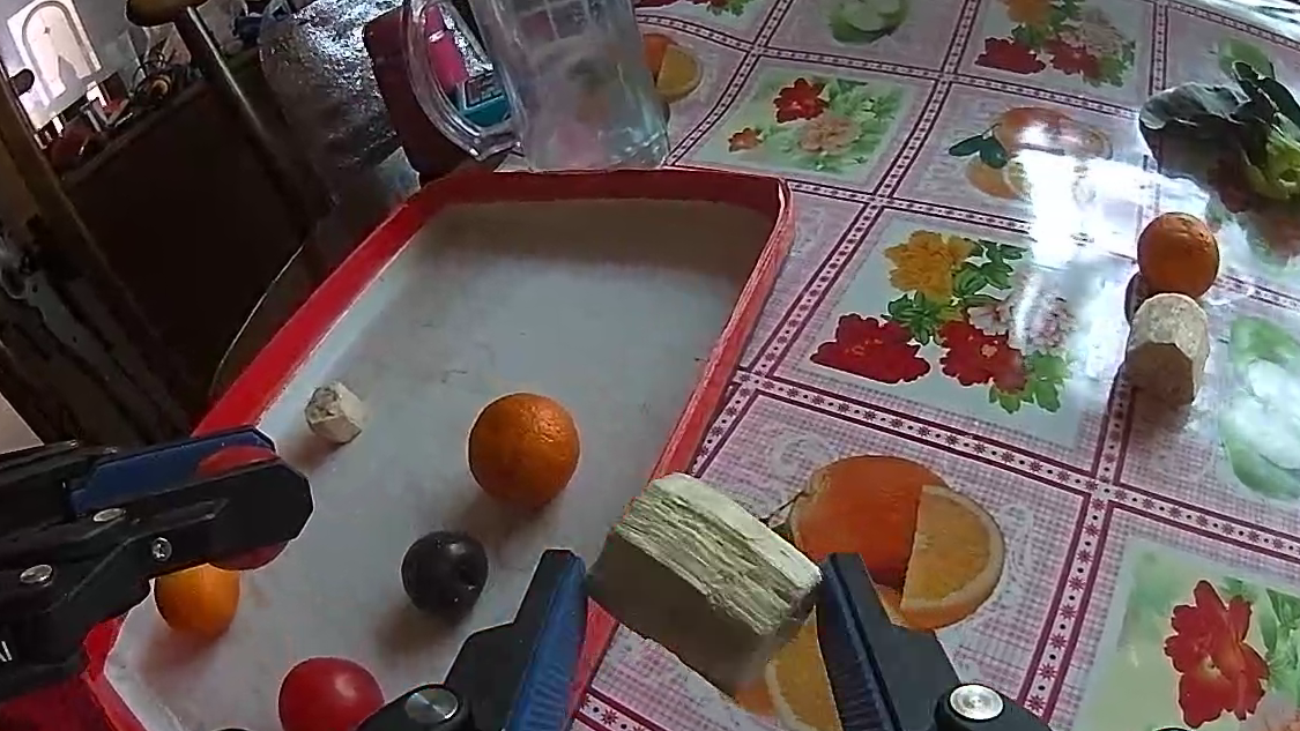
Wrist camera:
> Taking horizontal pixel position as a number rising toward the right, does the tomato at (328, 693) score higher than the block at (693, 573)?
no
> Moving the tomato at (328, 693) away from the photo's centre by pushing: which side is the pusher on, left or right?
right
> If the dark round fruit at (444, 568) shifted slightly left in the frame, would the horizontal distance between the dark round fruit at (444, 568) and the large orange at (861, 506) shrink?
no
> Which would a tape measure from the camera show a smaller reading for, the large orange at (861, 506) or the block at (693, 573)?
the block
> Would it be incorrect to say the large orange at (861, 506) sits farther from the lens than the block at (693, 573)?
no
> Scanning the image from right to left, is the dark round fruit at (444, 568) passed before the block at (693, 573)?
no
